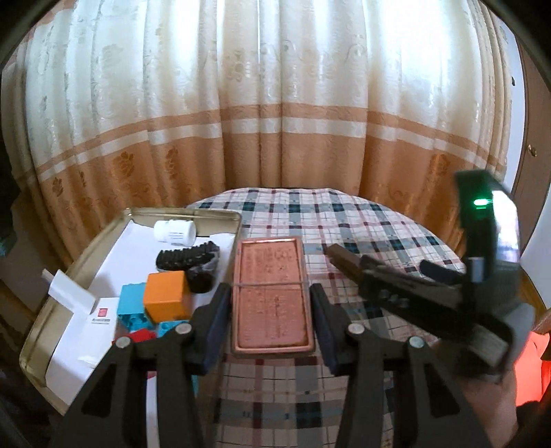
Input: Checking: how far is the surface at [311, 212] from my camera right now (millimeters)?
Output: 367
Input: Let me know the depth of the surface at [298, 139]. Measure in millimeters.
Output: 412
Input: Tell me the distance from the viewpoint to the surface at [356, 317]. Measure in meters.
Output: 0.201
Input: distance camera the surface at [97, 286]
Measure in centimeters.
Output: 19.8
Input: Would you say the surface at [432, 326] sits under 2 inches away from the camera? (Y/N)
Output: N
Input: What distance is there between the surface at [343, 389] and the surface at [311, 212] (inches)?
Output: 11.3
